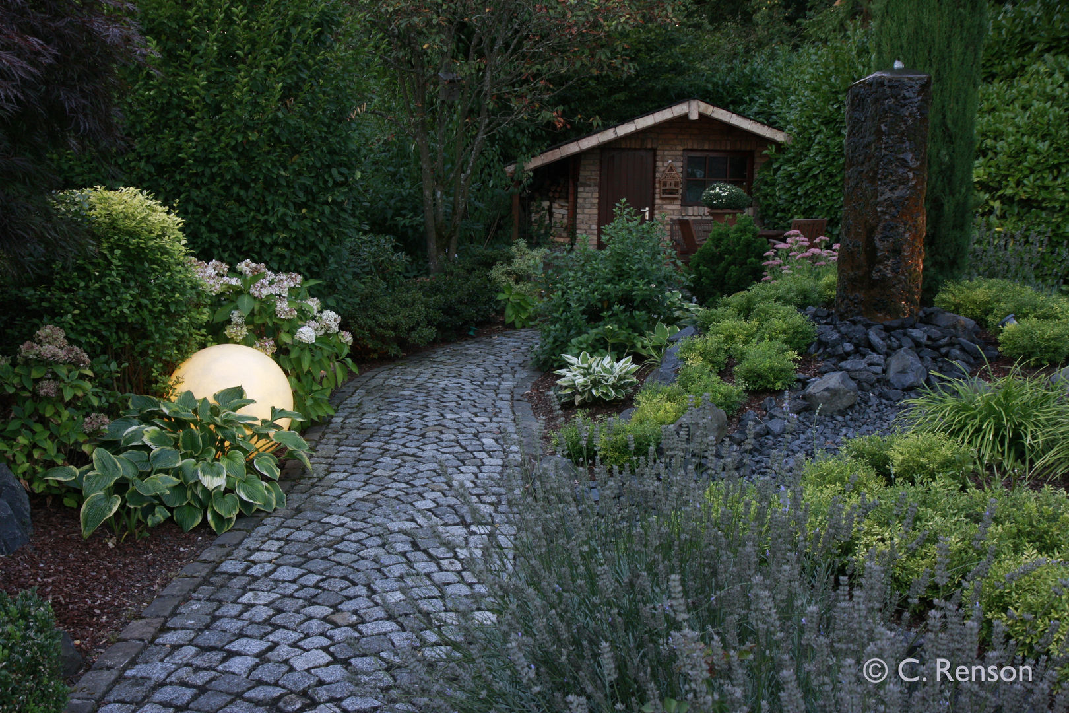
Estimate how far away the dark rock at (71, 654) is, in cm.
301.8
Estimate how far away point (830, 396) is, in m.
5.17
